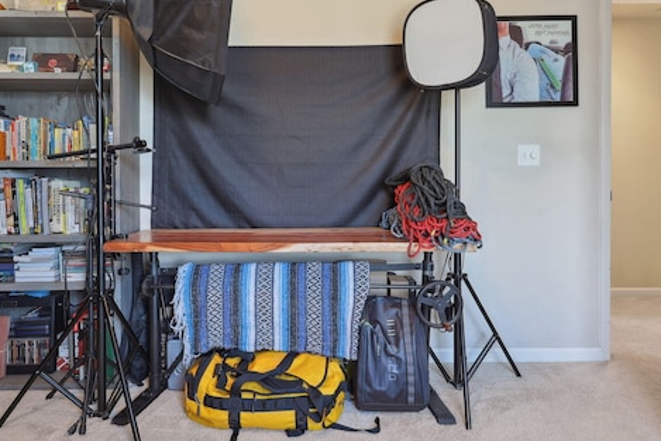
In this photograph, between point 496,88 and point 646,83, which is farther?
point 646,83

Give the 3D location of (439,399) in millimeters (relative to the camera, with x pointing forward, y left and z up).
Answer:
(2185, -486, -803)

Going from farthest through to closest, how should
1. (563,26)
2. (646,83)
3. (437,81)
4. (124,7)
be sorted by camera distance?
(646,83)
(563,26)
(437,81)
(124,7)

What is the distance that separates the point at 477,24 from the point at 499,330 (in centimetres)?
165

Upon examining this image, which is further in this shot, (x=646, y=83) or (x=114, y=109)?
(x=646, y=83)

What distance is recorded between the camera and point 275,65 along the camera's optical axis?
244 centimetres

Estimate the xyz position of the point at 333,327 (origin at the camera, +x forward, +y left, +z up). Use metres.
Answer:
(2.04, -0.01, -0.46)

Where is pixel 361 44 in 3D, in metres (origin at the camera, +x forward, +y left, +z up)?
(2.47, -0.17, 0.96)

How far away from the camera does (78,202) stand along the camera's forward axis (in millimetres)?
2226

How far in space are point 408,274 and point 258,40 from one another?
60.4 inches

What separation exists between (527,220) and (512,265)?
27cm

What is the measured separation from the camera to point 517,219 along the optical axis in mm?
2649

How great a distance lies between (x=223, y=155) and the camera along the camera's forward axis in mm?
2445

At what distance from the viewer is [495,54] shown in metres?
1.97

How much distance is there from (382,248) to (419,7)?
1.14 m

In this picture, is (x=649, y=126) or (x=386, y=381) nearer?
(x=386, y=381)

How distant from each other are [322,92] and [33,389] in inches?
80.8

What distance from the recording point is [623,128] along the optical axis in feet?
13.9

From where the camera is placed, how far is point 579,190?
265 centimetres

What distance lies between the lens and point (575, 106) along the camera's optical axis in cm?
260

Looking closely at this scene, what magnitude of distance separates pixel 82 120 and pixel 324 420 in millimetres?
1783

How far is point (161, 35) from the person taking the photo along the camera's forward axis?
69.0 inches

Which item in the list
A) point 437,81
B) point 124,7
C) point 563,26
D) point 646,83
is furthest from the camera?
point 646,83
